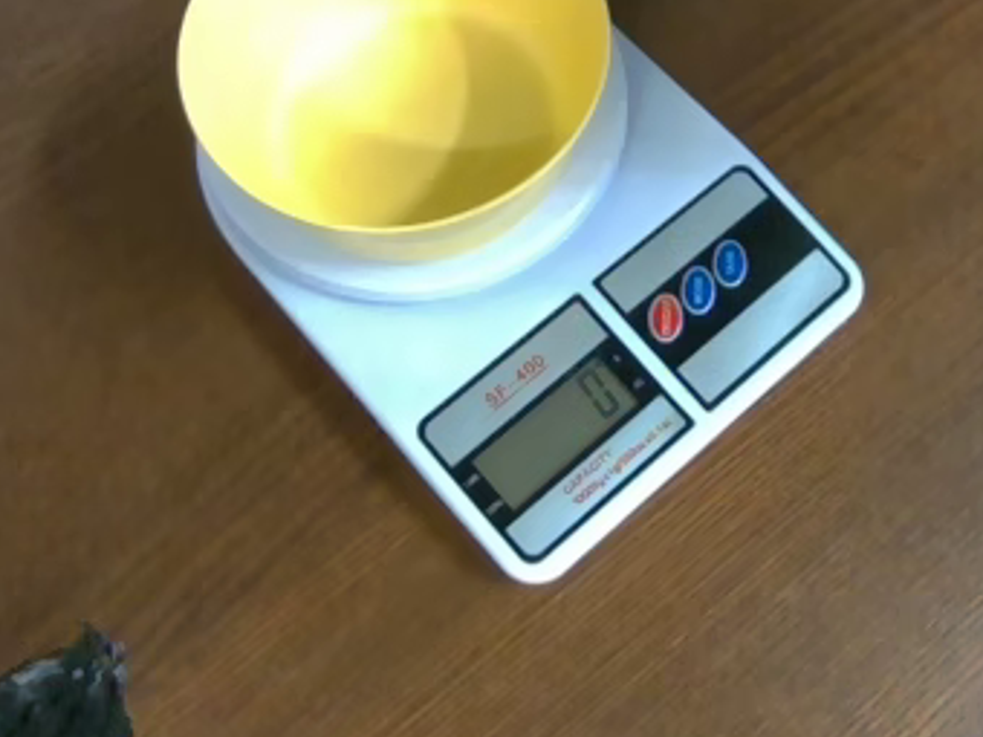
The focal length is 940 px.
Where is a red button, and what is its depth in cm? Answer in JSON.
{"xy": [666, 307], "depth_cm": 30.3}
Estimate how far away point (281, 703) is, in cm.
28.3
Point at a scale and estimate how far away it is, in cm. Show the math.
Pixel: (550, 359)
Endpoints: (351, 390), (687, 93)
Size in pixels = √((687 − 351)² + (390 − 93)²) = 448 px
Physical size ≈ 15.2 cm
Distance = focal length × physical size / size in pixels = 940 × 15.2 / 448 = 31.9 cm
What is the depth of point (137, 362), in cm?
31.8
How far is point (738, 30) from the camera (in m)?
0.362
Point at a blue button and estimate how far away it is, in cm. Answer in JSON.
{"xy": [730, 255], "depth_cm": 30.9}
